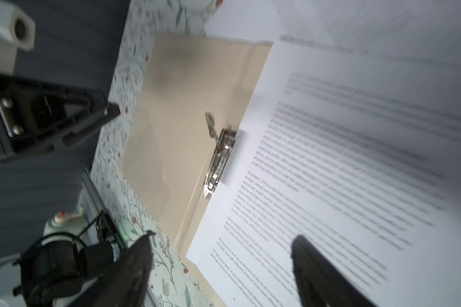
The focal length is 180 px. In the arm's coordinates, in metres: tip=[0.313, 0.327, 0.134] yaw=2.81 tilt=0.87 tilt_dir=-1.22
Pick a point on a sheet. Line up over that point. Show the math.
Sheet: pixel (357, 166)
Where the gripper would land: (289, 210)
Gap right in the image ≈ 0.062 m
Gap up in the image ≈ 0.041 m
Image right, in the arm's axes = (cos(yaw), sin(yaw)) = (cos(2.81), sin(2.81)) = (-0.946, 0.326)
Image up, in the arm's axes = (-sin(yaw), cos(yaw)) = (-0.326, -0.946)
Move = gap right × image right + gap up × image up = 0.062 × (-0.946, 0.326) + 0.041 × (-0.326, -0.946) = (-0.072, -0.019) m
Goal = tip + move = (0.313, 0.327) + (-0.072, -0.019) = (0.241, 0.308) m
Length of the move = √((-0.072)² + (-0.019)²) = 0.074 m
Already lined up (within 0.02 m)? 0.074 ≥ 0.02, so no
